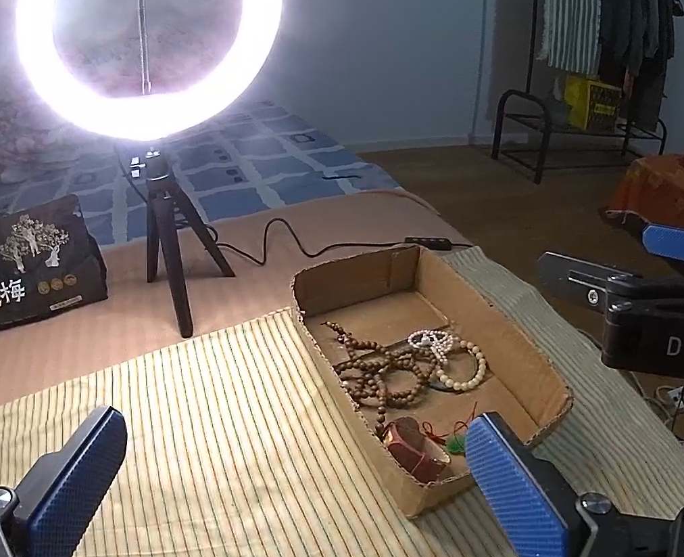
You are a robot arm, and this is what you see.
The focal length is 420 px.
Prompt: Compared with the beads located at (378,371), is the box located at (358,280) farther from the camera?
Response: Yes.

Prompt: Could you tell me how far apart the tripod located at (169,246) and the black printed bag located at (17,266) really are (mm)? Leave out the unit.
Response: 219

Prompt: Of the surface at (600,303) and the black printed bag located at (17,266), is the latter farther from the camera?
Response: Yes.

